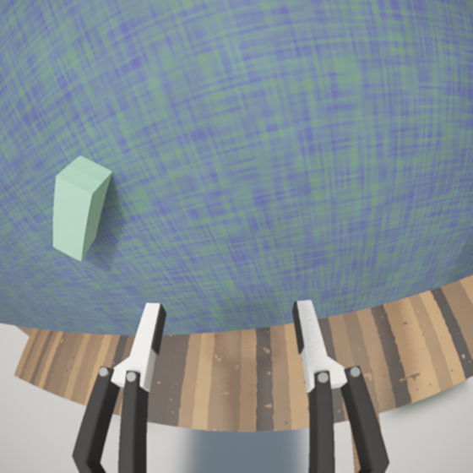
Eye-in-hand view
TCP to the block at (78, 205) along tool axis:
0.057 m
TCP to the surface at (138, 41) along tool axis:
0.087 m
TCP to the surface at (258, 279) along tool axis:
0.087 m
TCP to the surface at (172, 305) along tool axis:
0.090 m
